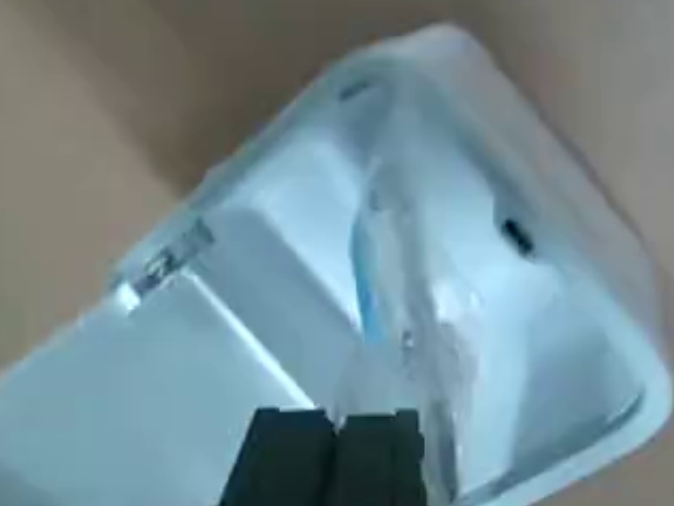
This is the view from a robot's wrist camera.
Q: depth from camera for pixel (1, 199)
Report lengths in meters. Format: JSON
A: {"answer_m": 0.447}
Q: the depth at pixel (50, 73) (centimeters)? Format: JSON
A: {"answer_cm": 40.9}
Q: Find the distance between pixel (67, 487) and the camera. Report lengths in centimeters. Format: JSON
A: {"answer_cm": 22.8}
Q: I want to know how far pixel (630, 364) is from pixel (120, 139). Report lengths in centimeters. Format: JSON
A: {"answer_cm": 26.9}
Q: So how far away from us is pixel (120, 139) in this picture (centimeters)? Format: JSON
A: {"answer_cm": 41.0}
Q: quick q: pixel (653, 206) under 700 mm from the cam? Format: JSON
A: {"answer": true}
